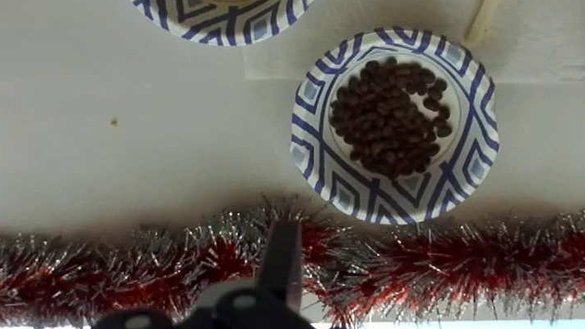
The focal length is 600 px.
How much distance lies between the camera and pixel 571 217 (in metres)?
0.468

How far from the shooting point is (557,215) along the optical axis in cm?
47.1

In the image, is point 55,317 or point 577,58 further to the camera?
point 55,317

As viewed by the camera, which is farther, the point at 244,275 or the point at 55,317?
the point at 55,317

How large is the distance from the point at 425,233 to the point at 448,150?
0.242ft

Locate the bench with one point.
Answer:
(29, 77)

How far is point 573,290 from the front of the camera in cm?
46.1

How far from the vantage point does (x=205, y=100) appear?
46.7 centimetres

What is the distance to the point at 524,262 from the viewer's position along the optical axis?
1.509 ft

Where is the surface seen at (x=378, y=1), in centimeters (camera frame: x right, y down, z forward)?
(6.1, -11.4, 41.6)

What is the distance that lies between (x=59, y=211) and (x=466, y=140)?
34.4 cm

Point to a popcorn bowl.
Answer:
(216, 24)

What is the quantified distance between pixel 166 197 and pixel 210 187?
39 mm

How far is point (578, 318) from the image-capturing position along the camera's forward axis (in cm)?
48.9

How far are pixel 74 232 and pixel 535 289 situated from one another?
1.282 feet

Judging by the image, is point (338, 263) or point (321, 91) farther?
point (338, 263)

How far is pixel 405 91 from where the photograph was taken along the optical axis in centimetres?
44.3

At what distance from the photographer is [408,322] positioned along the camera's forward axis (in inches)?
19.50

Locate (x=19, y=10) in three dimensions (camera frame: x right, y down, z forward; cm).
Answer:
(-19.5, -11.1, 45.5)
